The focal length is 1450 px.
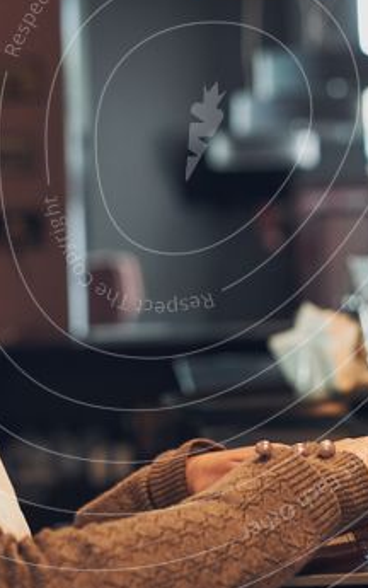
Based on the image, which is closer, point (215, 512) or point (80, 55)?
point (215, 512)

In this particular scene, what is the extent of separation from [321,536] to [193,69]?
8899 millimetres

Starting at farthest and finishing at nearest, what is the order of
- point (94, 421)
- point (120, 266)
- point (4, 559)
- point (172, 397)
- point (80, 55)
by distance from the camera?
point (80, 55) > point (120, 266) > point (94, 421) > point (172, 397) > point (4, 559)

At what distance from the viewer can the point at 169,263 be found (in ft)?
32.4

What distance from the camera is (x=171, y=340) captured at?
12.6 ft

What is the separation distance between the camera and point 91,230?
31.4ft

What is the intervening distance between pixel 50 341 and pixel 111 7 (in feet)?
19.7

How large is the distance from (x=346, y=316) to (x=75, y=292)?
2363 millimetres

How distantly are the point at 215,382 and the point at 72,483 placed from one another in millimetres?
1365

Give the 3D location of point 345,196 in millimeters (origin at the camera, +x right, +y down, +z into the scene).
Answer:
(665, -401, 5987)

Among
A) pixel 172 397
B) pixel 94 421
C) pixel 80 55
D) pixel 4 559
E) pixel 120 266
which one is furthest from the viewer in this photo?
pixel 80 55

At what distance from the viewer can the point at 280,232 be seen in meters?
7.81

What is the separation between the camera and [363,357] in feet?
7.39

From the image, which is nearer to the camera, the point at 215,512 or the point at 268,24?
the point at 215,512

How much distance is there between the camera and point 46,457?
3878 mm

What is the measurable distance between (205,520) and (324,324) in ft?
4.53

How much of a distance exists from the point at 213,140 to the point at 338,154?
90 cm

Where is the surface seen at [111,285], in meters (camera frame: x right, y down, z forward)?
(-0.28, -0.03, 5.68)

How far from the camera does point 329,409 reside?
2016 millimetres

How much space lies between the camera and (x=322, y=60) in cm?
883

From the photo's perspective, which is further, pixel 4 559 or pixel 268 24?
pixel 268 24

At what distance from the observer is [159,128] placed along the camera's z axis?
9.41 metres

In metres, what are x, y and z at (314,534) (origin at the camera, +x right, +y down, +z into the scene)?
(0.09, 0.16, 0.97)
